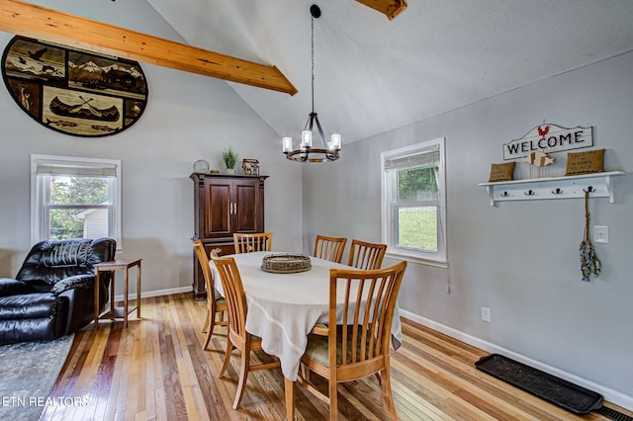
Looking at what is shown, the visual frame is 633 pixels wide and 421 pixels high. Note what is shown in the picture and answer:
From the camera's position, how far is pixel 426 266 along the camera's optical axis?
11.0ft

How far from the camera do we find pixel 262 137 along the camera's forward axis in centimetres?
542

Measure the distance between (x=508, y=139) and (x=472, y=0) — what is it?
45.5 inches

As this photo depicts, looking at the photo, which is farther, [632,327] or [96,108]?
[96,108]

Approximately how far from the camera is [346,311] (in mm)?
1596

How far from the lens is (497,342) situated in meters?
2.69

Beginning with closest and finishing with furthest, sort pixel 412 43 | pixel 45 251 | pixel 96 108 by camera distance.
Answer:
pixel 412 43
pixel 45 251
pixel 96 108

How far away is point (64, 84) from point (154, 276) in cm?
291

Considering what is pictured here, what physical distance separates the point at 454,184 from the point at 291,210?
10.7ft

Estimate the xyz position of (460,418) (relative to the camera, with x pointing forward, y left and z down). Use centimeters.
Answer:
(186, -91, 131)

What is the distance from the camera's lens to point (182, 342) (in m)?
2.96

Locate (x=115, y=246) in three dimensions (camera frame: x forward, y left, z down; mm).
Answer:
(3738, 2543, 456)

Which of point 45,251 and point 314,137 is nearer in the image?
point 45,251

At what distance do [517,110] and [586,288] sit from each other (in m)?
1.50

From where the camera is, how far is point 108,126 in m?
4.22

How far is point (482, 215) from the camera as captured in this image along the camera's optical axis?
2.81 metres

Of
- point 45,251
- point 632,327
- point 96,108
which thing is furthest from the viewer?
point 96,108

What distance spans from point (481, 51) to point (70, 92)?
196 inches

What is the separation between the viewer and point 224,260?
6.18ft

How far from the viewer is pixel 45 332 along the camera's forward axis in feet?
9.18

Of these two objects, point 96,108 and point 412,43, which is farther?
point 96,108

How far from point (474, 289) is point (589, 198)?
1216mm

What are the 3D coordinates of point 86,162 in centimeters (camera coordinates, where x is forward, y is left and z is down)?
(408, 317, -66)
